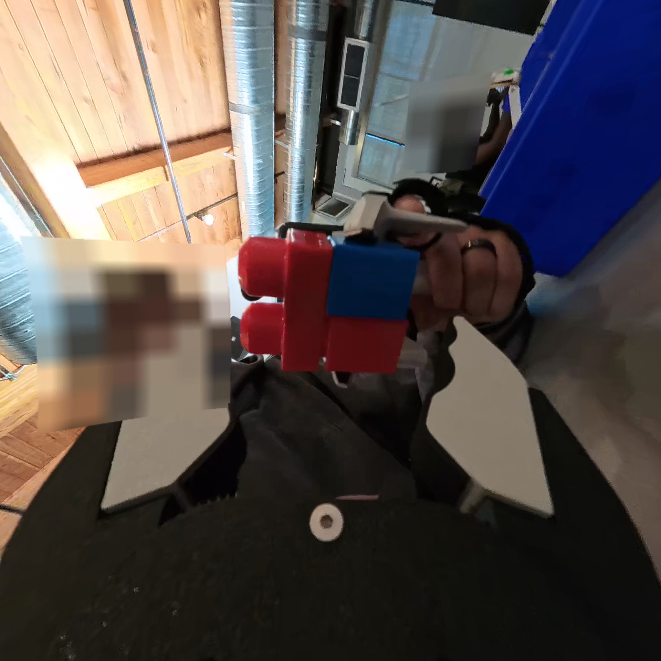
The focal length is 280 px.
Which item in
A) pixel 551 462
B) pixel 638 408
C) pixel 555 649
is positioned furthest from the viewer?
pixel 638 408

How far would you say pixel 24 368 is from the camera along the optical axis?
7.579ft

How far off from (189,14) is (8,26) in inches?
53.23

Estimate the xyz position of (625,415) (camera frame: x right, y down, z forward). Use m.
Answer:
(0.155, 0.044, 0.146)

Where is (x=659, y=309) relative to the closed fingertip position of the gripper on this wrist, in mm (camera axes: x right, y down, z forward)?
(186, -2, 13)

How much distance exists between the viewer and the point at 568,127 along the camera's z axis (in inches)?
8.09

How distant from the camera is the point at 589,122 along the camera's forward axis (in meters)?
0.200

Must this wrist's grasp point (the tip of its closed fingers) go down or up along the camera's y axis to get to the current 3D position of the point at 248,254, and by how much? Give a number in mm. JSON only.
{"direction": "up", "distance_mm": 21}

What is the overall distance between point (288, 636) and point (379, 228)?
13.6 centimetres

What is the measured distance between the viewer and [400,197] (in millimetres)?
165

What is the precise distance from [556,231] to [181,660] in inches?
13.32

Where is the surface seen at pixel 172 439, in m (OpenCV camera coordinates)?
(-0.038, 0.026, 0.067)

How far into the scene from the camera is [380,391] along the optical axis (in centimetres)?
44.0

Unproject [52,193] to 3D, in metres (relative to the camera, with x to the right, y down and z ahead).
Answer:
(-1.571, -0.773, 1.567)

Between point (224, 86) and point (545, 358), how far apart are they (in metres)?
3.861

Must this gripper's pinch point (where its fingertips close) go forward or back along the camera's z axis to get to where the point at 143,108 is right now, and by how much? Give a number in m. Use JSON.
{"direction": "forward", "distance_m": 2.163}

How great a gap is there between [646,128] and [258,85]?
3105mm

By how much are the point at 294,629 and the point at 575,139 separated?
31.4 centimetres

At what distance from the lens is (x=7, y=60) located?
48.90 inches

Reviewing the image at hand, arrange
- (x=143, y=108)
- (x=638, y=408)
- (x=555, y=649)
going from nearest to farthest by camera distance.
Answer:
(x=555, y=649) → (x=638, y=408) → (x=143, y=108)

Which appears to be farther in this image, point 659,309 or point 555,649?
point 659,309

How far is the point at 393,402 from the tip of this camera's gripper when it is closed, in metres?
0.328

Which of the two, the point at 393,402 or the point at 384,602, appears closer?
the point at 384,602

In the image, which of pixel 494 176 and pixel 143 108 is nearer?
pixel 494 176

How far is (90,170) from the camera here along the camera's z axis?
209.8 centimetres

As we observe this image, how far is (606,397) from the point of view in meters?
0.162

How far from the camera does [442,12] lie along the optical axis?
264.0cm
